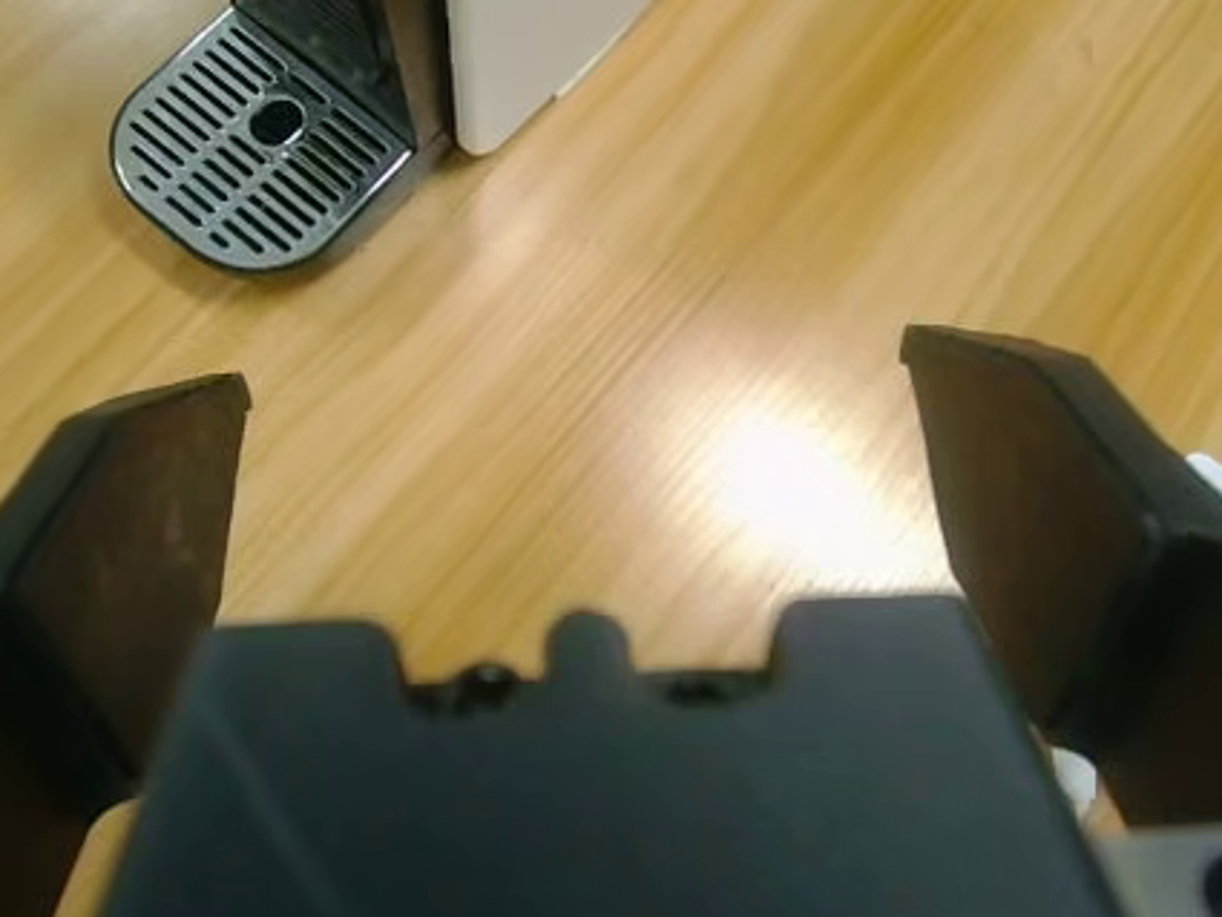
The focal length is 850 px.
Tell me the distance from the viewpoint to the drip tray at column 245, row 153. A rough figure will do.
about 288 mm

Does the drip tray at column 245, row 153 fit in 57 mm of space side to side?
nope

